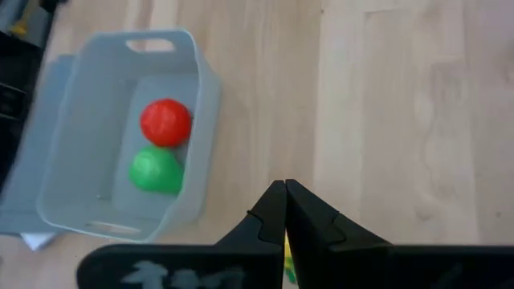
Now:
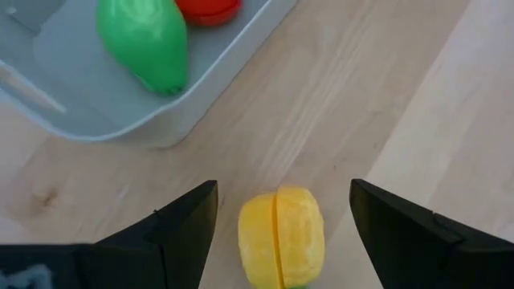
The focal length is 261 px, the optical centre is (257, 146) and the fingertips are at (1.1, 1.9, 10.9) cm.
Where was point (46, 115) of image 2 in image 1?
[133, 237]
